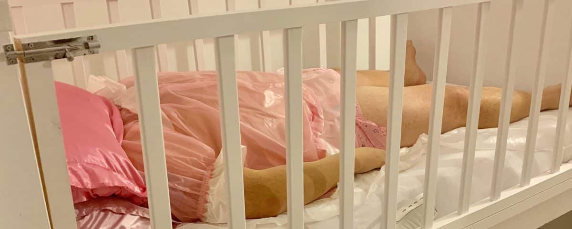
| nearer the camera, the pink ruffled dress seen at column 255, row 128 or the pink satin pillow seen at column 95, row 147 | The pink satin pillow |
| nearer the camera, the point at column 521, row 115 or the point at column 188, row 152 | The point at column 188, row 152 |
| nearer the camera, the point at column 168, row 26 or the point at column 324, row 130 | The point at column 168, row 26 |
| line length the pink satin pillow seen at column 95, row 147 to the pink ruffled dress seen at column 255, row 128 | 0.6 metres |
| d(the point at column 188, row 152, the point at column 324, row 130) | 0.6 metres |
